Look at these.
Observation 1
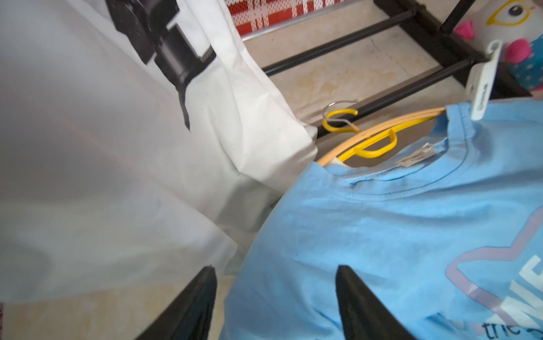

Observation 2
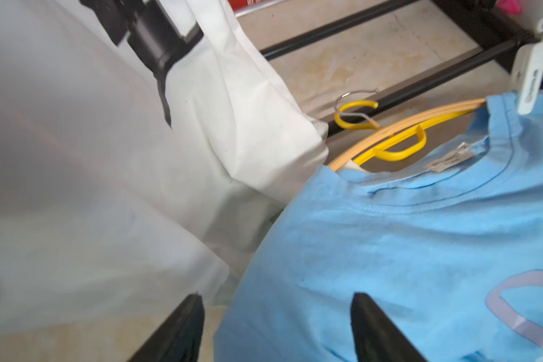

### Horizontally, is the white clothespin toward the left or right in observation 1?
right

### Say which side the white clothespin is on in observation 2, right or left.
right

